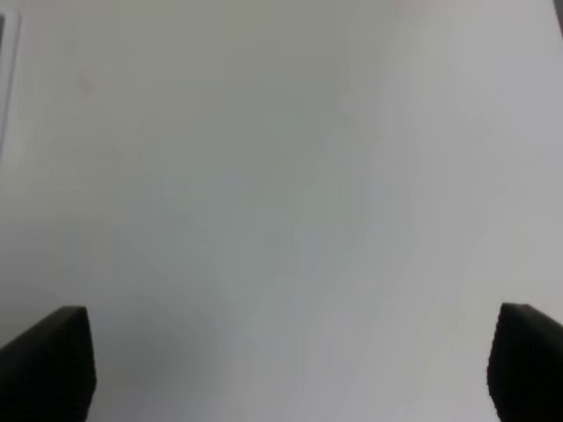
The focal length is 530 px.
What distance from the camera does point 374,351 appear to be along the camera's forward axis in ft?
1.14

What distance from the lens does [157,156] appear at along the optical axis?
0.41 m

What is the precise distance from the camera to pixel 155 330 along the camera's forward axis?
1.157 ft

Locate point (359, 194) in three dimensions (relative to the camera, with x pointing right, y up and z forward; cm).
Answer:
(6.0, 1.5, 40.0)

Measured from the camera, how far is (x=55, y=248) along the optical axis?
0.38 metres

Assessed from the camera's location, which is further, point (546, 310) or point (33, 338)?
point (546, 310)

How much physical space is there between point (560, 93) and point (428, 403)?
0.28m

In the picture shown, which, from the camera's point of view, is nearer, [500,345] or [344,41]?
[500,345]

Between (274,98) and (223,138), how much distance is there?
0.06 meters

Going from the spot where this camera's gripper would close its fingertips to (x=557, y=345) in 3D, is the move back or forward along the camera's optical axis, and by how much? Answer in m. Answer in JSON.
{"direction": "back", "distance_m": 0.022}

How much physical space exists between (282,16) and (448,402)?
0.34 metres

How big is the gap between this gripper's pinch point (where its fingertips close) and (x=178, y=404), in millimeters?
238

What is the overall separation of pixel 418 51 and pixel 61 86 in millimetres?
299

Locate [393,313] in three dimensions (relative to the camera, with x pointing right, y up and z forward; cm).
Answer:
(7.7, -6.7, 36.0)

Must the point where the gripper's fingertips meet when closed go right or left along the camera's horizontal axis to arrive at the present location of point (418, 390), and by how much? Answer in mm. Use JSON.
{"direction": "right", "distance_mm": 83}

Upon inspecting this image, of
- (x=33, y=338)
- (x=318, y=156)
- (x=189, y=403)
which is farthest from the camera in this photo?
(x=318, y=156)

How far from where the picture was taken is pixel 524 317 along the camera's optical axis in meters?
0.11

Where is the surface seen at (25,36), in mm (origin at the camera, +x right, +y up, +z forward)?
(-214, 150, 452)

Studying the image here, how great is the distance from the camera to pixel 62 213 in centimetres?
38.8

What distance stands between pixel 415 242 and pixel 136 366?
0.686 feet

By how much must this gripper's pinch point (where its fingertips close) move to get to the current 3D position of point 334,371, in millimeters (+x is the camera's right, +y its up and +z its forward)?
(31, -70, 223)

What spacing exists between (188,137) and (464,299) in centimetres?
23.7

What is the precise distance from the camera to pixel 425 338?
0.35 m

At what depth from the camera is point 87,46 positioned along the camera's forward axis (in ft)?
1.48

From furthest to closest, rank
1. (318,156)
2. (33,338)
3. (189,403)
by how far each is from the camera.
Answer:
(318,156) > (189,403) > (33,338)

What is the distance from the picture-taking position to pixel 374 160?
41.2 centimetres

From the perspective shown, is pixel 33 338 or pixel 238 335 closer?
pixel 33 338
